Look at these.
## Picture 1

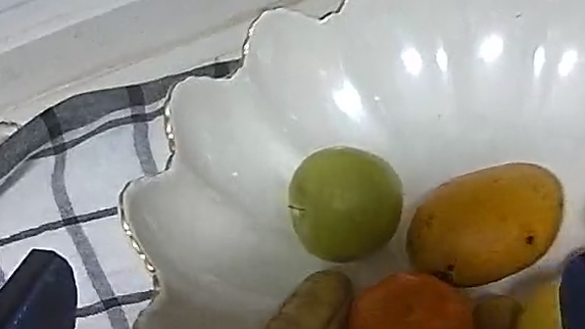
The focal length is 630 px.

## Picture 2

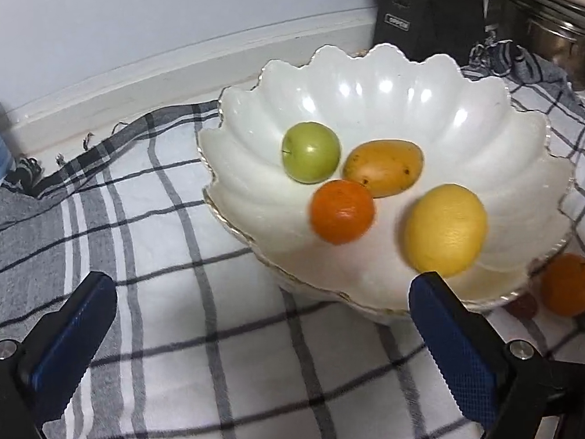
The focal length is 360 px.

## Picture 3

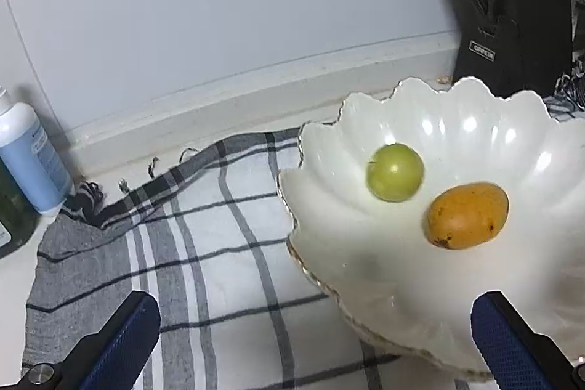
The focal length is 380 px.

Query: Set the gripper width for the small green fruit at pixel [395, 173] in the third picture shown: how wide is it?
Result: 0.046 meters
